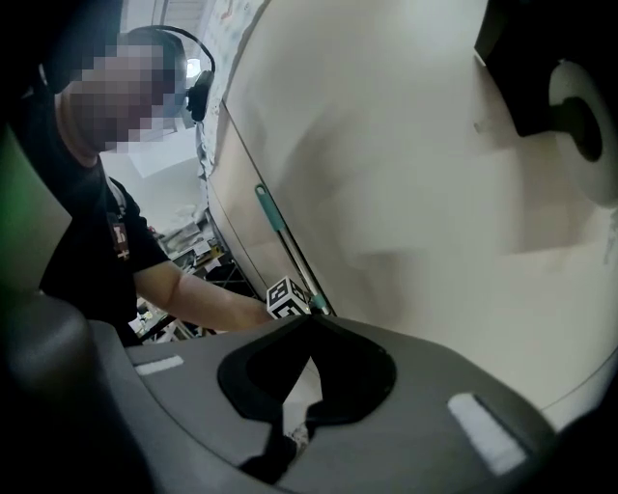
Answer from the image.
> Can you tell me which is farther away, the spot at pixel (x=401, y=251) or the spot at pixel (x=425, y=157)?
The spot at pixel (x=401, y=251) is deeper.
> camera to the spot at pixel (x=376, y=159) distance pls
17.0 cm or so.
> Guess how far the spot at pixel (x=322, y=246) is from the lens.
Depth: 35.9 cm.
> Distance between the spot at pixel (x=376, y=159) and the spot at pixel (x=322, y=246) please
About 23.1 cm, straight-line.
> What is the distance between the camera and the spot at pixel (x=395, y=289)?
Depth: 26.1 cm.
> Please tell me the depth of the spot at pixel (x=348, y=208) as seen from the camera.
Roughly 24.8 cm from the viewpoint.
